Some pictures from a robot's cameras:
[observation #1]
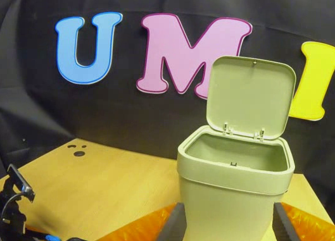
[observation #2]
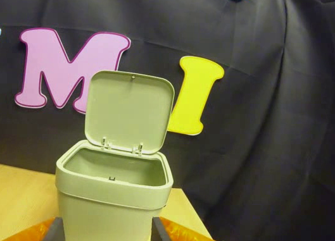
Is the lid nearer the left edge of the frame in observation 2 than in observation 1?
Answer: yes
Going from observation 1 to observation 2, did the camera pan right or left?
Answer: right
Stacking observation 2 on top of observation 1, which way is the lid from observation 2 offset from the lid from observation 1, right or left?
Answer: left
